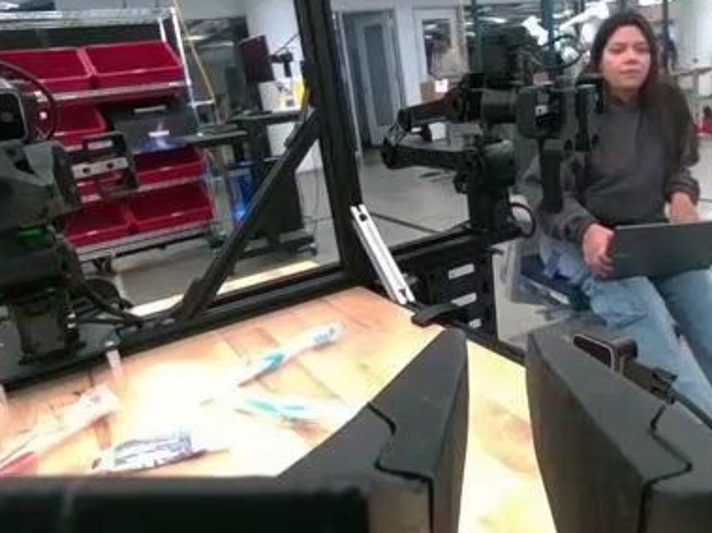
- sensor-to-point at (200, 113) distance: 425 centimeters.
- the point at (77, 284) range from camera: 70 centimeters.
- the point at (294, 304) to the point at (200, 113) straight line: 375 centimeters.
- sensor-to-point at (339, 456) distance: 7 centimeters.
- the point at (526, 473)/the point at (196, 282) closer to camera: The point at (526, 473).
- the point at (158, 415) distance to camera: 56 centimeters.
